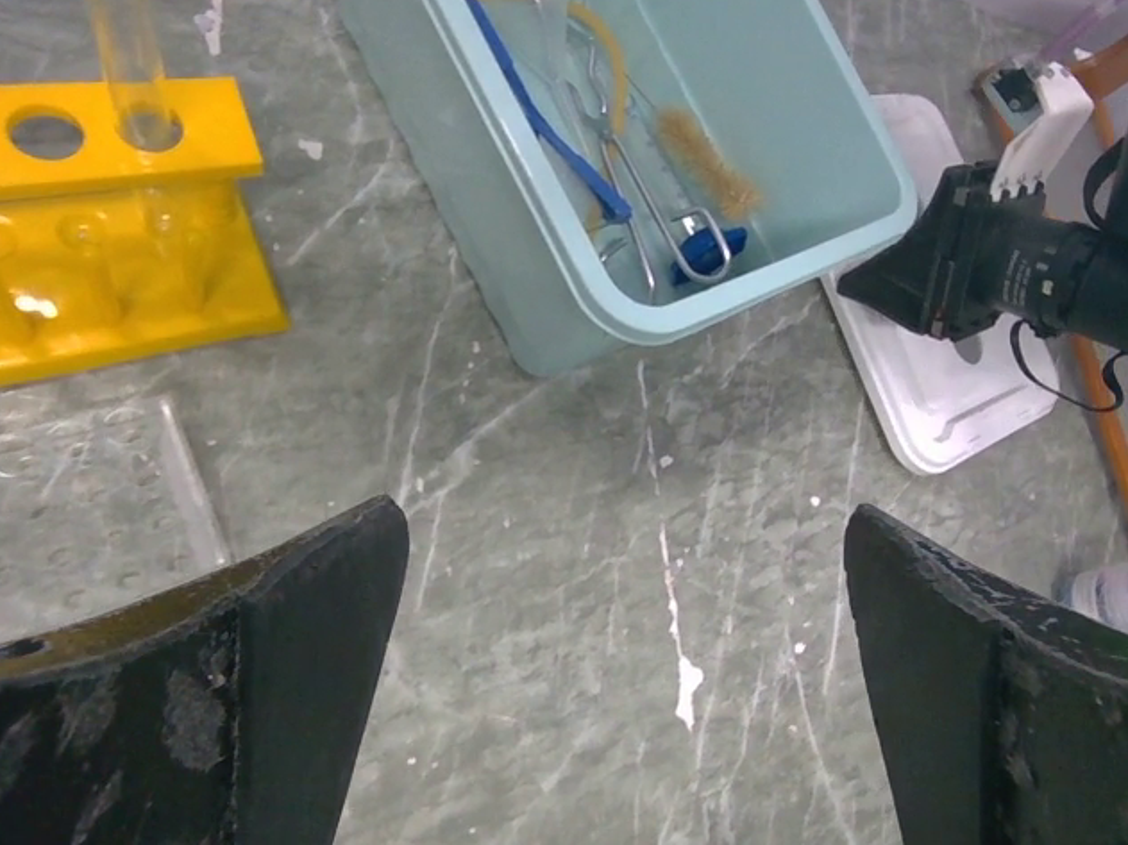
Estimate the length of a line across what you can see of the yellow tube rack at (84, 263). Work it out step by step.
Real size ≈ 11.7 cm
Edges: (84, 82), (93, 366)
Size in the image = √((93 - 84)² + (366 - 82)²) = 284 px
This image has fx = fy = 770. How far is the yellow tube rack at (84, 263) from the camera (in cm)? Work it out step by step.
Distance from the camera = focal length · real size / size in the image = 770 · 11.7 / 284 = 31.7 cm
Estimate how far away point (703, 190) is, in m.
0.476
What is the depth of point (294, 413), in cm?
37.2
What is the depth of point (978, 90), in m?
0.728
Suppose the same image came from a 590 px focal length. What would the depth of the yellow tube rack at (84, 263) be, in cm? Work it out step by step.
Distance from the camera = focal length · real size / size in the image = 590 · 11.7 / 284 = 24.3 cm
